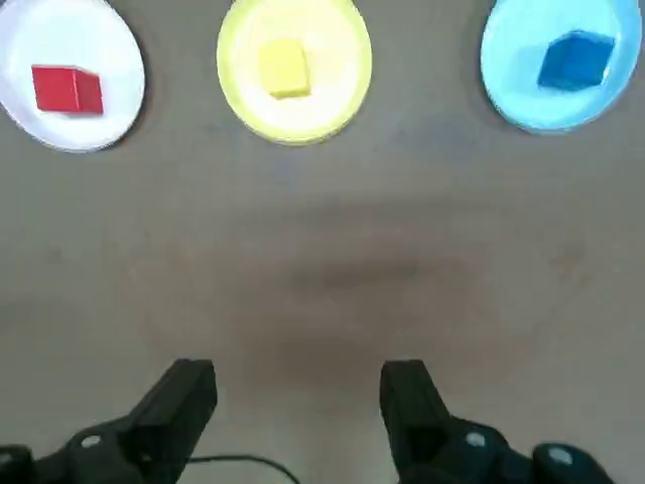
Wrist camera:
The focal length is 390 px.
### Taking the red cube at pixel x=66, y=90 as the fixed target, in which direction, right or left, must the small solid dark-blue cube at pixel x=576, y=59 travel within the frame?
left

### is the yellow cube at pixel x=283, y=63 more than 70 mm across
no

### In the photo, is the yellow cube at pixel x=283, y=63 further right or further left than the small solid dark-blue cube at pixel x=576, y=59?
left

